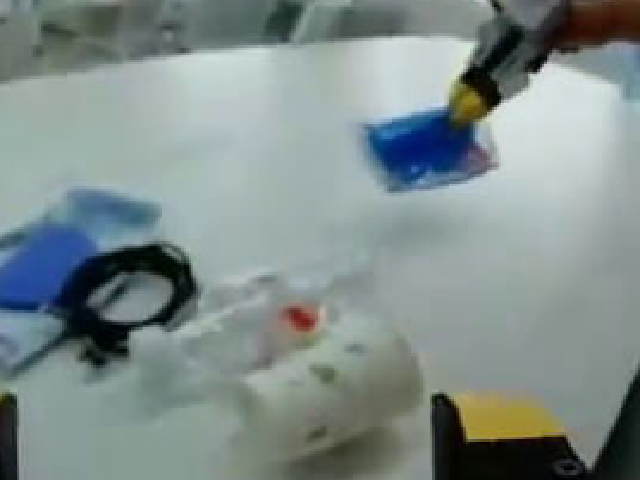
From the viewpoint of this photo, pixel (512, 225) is fifty-four centimetres away.
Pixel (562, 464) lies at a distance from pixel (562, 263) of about forty-four centimetres.
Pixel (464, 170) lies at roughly forty-nine centimetres from the camera.
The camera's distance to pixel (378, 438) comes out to twenty-eight centimetres.
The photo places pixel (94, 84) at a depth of ninety-two centimetres.
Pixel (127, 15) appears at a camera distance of two hundred fifty-two centimetres.
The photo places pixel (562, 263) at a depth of forty-seven centimetres.
